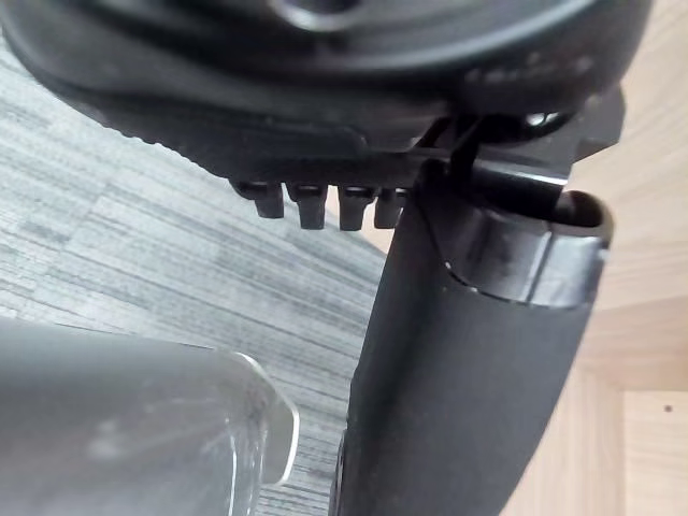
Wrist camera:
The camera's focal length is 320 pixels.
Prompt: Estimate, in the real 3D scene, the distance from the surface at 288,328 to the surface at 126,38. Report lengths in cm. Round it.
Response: The real-world distance between the surface at 288,328 and the surface at 126,38 is approximately 45 centimetres.

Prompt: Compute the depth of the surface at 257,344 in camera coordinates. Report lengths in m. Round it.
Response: The estimated depth of the surface at 257,344 from the camera is 0.44 metres.

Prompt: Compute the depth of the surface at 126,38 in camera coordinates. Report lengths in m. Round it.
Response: The distance between the lens and the surface at 126,38 is 0.03 metres.

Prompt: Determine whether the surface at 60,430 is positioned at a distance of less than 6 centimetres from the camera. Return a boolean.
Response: False

